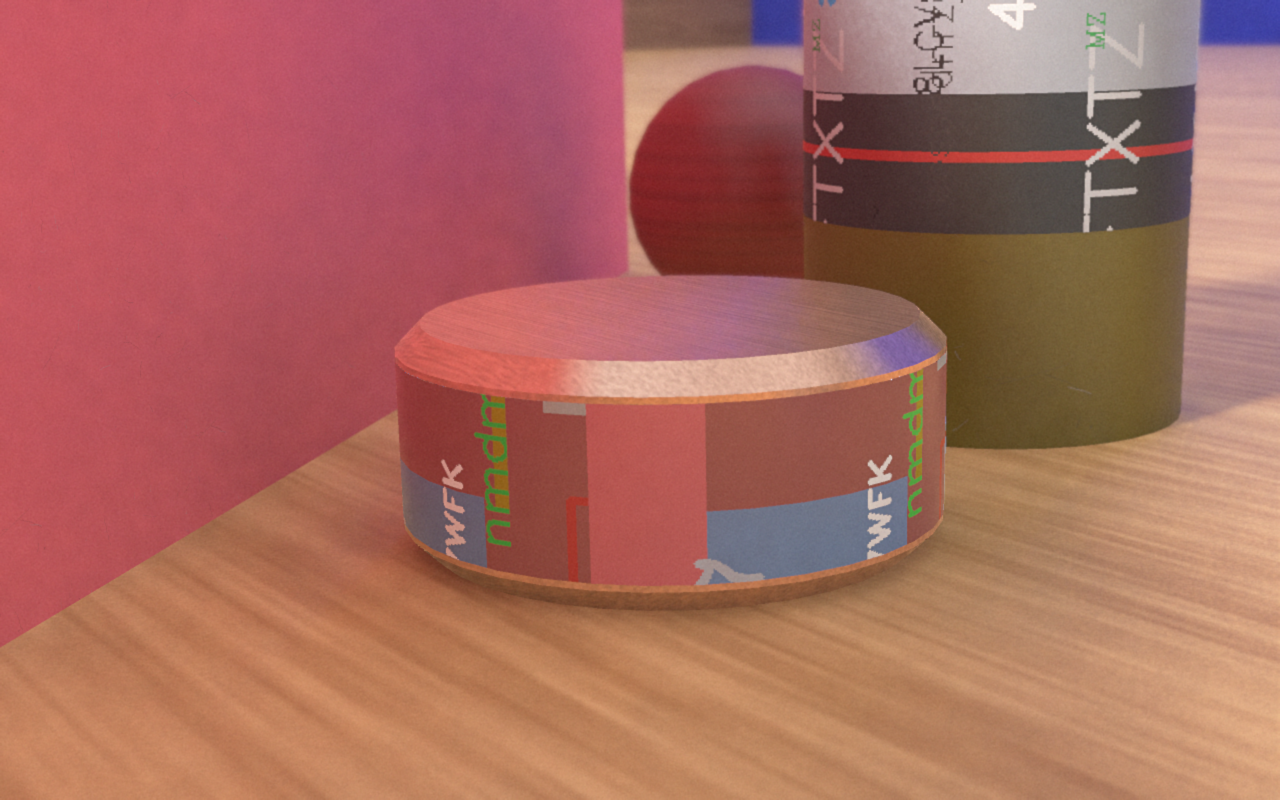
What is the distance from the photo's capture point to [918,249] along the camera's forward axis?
12.34 inches

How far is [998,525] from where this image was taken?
0.270 meters

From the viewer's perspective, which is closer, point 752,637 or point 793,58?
point 752,637

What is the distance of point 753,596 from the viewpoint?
0.233m

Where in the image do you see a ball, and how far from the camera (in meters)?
(724,177), 0.425 meters

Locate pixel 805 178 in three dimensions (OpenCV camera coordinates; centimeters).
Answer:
(3.3, -4.4, 34.0)

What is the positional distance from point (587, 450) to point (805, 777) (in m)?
0.061

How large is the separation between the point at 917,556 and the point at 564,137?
249 mm

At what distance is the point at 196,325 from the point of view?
275mm

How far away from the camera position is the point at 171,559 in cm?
26.2

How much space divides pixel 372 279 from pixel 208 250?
2.72 inches

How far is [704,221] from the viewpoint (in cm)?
42.9

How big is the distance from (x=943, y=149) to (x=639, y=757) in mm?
156

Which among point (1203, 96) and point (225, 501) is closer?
point (225, 501)

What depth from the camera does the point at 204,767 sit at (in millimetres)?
188

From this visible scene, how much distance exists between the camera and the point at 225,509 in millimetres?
287

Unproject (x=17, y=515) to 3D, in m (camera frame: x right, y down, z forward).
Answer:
(-0.084, 0.016, 0.229)

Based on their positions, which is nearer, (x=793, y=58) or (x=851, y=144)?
(x=851, y=144)
